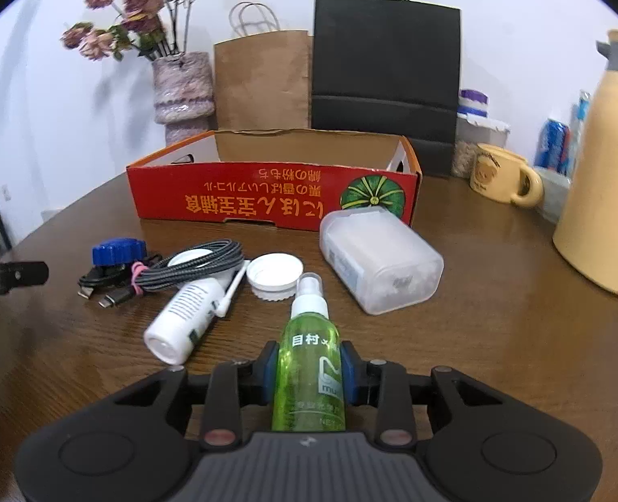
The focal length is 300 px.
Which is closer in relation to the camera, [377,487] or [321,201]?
[377,487]

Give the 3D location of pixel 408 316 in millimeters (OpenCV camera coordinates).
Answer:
(70, 45, 199)

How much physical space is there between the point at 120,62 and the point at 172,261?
2.488ft

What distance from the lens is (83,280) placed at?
209mm

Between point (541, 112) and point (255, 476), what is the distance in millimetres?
774

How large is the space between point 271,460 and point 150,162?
1.314 feet

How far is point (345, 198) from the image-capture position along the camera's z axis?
0.27 m

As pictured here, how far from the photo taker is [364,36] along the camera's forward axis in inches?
16.16

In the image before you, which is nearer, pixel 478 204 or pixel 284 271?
pixel 284 271

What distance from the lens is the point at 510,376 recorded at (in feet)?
0.49

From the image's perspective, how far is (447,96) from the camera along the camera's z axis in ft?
1.39

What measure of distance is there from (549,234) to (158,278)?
0.47m

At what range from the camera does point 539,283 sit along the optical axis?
0.23 meters

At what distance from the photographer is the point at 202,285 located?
0.604 feet

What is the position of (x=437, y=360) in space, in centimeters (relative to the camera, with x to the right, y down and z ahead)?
(8.0, 6.6, 16.5)

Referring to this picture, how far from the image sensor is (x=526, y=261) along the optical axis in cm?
26.4

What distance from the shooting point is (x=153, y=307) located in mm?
205

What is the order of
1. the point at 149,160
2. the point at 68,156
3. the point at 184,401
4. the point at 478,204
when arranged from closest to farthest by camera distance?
the point at 184,401 < the point at 149,160 < the point at 478,204 < the point at 68,156

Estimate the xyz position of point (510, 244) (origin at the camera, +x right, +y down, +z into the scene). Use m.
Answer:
(0.236, -0.013, 0.295)

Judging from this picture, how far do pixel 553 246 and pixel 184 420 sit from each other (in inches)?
16.81

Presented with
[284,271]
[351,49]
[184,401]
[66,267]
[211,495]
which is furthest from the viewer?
[351,49]

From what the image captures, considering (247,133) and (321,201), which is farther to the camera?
(247,133)

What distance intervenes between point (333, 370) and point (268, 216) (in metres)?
0.21
